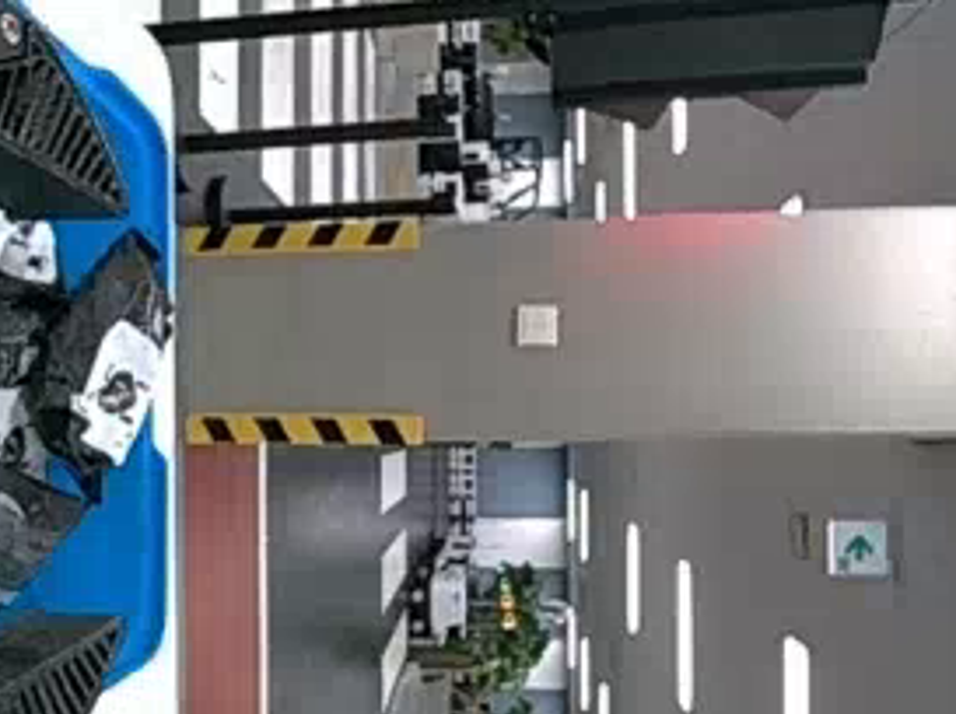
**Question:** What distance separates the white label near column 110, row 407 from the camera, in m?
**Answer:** It's about 0.393 m away.

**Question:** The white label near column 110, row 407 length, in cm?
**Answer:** That's around 6.6 cm.

